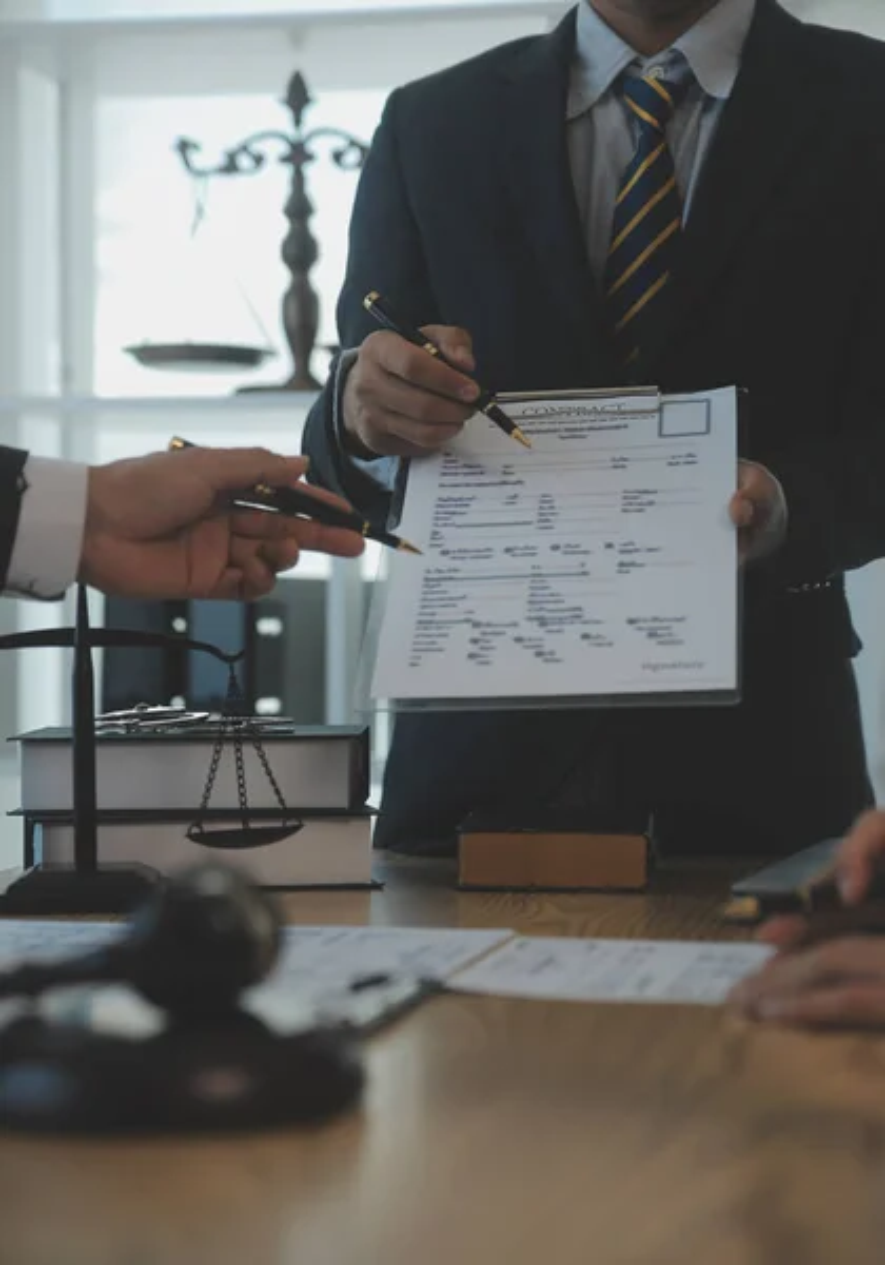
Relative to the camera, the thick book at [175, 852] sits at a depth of 1.686 m.
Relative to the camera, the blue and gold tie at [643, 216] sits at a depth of 1.897 m.
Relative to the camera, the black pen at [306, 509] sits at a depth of 1.573 m.
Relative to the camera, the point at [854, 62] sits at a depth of 1.972 m.
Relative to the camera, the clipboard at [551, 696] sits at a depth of 1.583 m.
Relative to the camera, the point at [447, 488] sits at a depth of 1.699 m.
